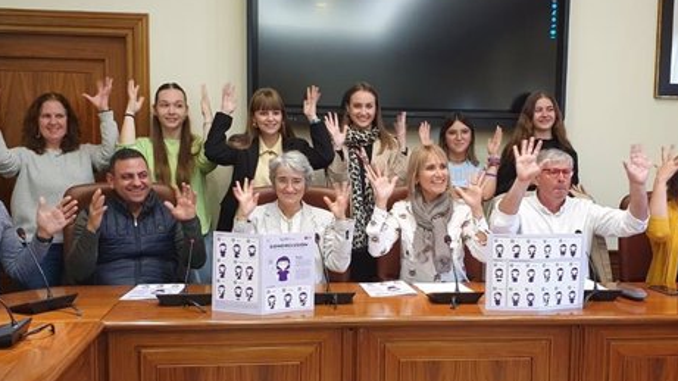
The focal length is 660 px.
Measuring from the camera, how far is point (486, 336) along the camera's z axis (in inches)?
82.2

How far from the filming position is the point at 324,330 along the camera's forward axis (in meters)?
2.07

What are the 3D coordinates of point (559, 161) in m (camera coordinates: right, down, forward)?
(0.84, -0.11, 2.47)

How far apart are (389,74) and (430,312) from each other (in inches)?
78.1

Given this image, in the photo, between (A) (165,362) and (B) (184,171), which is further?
(B) (184,171)

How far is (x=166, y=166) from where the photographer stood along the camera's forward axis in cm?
336

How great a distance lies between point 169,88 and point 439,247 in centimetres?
161

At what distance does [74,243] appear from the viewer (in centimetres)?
261

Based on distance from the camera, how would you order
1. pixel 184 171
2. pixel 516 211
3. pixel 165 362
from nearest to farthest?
1. pixel 165 362
2. pixel 516 211
3. pixel 184 171

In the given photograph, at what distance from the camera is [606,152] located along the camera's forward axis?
3957 mm

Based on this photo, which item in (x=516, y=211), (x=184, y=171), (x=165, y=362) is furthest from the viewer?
(x=184, y=171)

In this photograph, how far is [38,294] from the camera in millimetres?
2456

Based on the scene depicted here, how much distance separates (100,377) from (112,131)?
1.74 m

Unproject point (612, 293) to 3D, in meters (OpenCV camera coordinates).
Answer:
(0.98, 0.37, 2.32)

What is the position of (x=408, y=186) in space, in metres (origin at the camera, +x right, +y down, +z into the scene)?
(0.29, -0.02, 2.73)

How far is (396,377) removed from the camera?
81.7 inches

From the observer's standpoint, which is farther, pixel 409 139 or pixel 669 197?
pixel 409 139

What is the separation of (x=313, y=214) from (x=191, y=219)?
0.48m

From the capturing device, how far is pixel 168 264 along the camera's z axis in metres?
2.77

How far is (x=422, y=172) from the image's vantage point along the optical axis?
2.63 meters

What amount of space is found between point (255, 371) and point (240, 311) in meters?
0.19

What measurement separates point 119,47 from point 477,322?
2.72 meters

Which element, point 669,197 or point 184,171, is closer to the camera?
point 669,197
